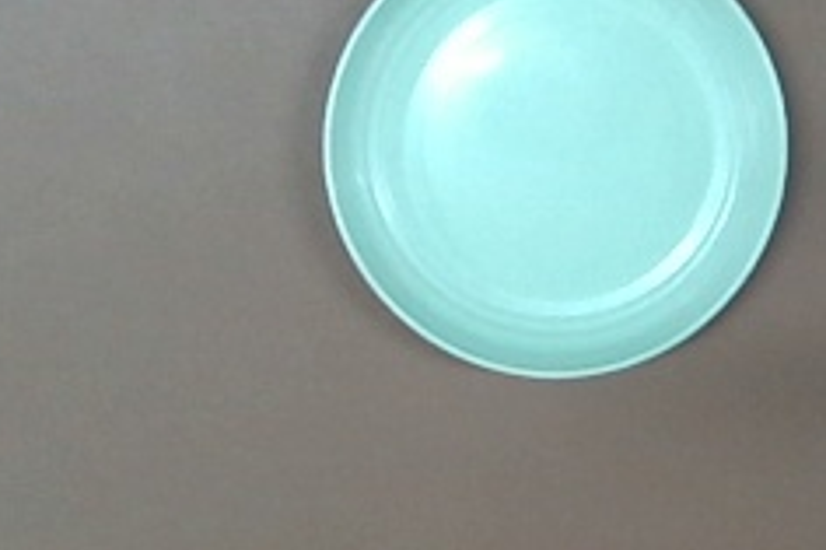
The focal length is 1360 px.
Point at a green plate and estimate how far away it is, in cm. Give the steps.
Pixel: (551, 145)
Endpoints: (323, 147), (789, 147)
Apparent size = 789 - 323 = 466 px
Physical size: about 20.1 cm
Depth = focal length * physical size / apparent size = 1360 * 20.1 / 466 = 58.7 cm
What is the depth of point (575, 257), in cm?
60.9
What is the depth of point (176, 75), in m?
0.60
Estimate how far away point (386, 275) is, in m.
0.60
